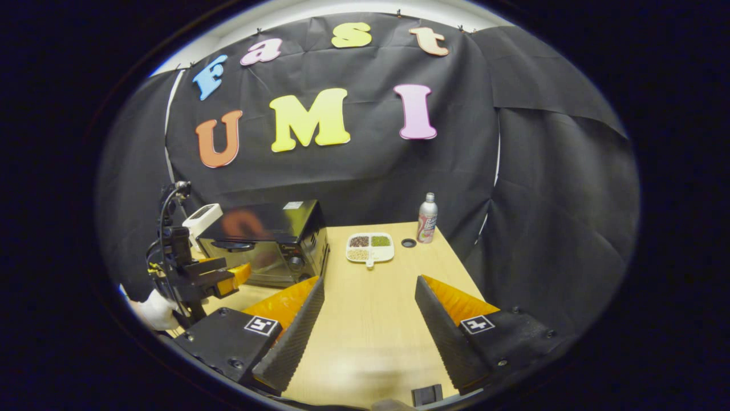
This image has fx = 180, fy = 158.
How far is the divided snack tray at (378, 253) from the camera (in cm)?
59.5
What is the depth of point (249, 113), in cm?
56.5
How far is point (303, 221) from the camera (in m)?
0.423
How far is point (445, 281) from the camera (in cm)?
43.8
